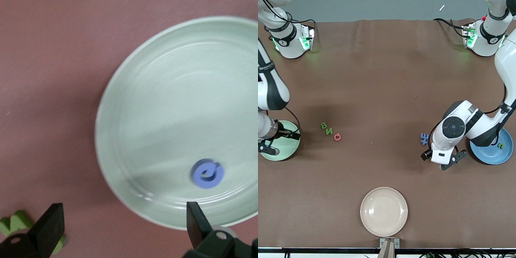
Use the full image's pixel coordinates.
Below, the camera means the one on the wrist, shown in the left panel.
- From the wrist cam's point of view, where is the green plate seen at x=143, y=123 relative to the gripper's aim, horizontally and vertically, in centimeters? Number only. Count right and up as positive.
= (+1.5, +6.1)
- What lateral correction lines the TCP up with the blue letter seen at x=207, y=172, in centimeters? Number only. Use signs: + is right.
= +8.1
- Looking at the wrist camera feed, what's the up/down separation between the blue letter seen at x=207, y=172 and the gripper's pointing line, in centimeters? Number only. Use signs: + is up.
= +1.0
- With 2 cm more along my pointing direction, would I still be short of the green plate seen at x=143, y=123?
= yes
